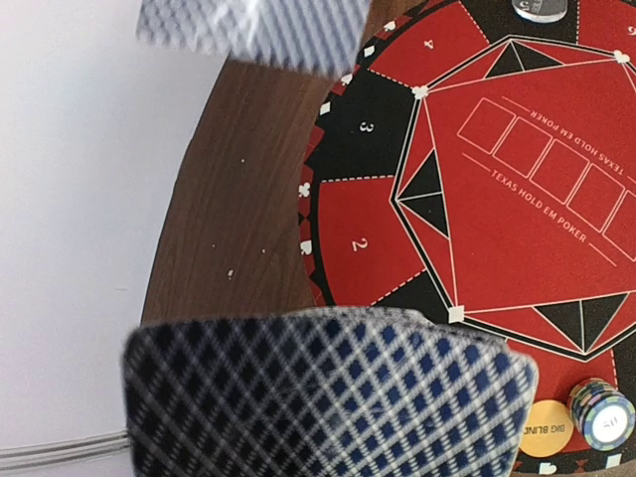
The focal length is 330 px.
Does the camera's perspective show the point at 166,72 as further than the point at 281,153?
Yes

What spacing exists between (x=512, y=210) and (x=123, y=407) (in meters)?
0.661

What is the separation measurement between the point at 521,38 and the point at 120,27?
47.8cm

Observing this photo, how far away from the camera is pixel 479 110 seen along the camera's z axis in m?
0.258

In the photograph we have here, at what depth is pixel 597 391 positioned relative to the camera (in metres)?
0.162

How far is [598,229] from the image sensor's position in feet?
0.651

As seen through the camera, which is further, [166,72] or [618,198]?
[166,72]

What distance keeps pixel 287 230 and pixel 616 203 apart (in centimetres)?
30.7

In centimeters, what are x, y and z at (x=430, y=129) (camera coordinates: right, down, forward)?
(9.3, -10.7, 27.9)

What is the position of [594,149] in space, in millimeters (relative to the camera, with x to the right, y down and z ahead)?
(217, -80, 204)

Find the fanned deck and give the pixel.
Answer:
[328,397]

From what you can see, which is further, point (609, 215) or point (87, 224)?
point (87, 224)

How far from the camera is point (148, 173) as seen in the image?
0.434 meters

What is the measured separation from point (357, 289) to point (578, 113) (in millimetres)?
253

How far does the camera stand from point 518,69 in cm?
24.2

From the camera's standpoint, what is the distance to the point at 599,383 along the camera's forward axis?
0.170 m

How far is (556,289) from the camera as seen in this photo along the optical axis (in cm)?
21.1

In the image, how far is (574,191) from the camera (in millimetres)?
211
